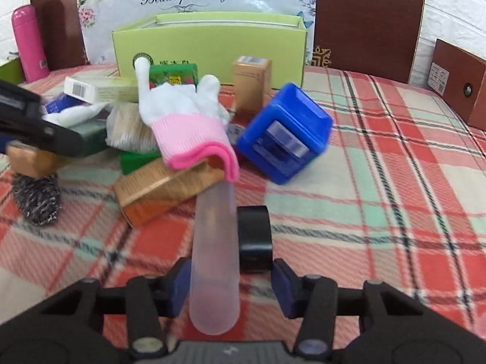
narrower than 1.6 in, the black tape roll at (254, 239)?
yes
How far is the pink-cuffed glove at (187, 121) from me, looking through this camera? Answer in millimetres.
198
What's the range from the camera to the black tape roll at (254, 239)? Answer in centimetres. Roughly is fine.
14
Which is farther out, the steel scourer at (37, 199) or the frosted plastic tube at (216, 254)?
steel scourer
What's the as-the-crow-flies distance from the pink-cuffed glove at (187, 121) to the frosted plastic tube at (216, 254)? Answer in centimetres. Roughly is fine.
10
